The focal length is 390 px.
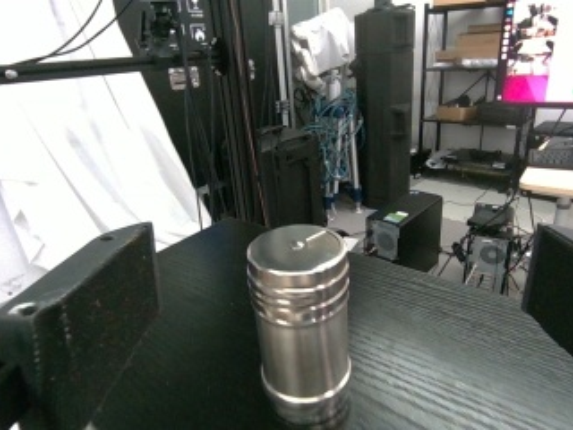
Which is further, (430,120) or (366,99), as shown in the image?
(430,120)

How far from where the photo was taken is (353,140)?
2342 millimetres

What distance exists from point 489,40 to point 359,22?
3.122 feet

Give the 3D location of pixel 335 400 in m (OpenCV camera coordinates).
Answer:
(0.022, 0.081, 0.170)

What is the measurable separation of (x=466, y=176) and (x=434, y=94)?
0.717 meters

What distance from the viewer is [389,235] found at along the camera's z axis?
1.575 metres

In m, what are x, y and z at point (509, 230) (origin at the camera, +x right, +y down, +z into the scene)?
(0.854, 0.058, 1.445)

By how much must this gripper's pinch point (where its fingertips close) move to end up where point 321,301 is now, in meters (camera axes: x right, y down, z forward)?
(-0.001, 0.027, 0.035)

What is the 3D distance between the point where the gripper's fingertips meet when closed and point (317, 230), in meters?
0.062

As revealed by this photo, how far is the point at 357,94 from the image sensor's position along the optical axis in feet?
7.633

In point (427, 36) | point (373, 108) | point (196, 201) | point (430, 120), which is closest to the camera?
point (196, 201)

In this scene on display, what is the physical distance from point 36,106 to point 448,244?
196.8 cm

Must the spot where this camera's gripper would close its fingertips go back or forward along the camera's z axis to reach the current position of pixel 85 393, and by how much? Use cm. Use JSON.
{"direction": "back", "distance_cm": 4.4}

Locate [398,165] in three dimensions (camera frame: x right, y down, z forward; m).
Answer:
(0.698, -0.307, 2.392)

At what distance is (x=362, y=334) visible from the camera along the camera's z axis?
0.724ft

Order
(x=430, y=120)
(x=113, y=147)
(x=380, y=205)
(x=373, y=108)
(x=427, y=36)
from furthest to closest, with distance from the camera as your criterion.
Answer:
(x=430, y=120) → (x=427, y=36) → (x=380, y=205) → (x=373, y=108) → (x=113, y=147)

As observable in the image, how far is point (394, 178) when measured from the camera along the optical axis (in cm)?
239.4

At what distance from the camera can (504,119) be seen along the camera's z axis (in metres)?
2.508

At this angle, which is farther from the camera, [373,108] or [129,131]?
[373,108]

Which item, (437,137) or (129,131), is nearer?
(129,131)

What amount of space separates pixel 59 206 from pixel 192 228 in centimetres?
59.5

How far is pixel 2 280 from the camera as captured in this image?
1.594 metres

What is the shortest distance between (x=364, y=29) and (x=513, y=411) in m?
2.318

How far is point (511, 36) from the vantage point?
1.265 metres

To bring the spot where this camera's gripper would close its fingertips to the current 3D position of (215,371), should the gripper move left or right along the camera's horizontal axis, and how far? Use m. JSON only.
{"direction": "left", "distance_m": 0.051}

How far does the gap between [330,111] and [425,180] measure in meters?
1.084

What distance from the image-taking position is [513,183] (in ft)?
8.306
